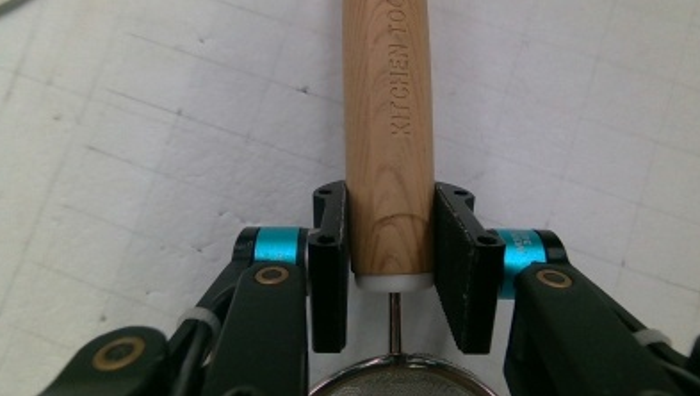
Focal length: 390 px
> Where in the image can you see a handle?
column 389, row 116
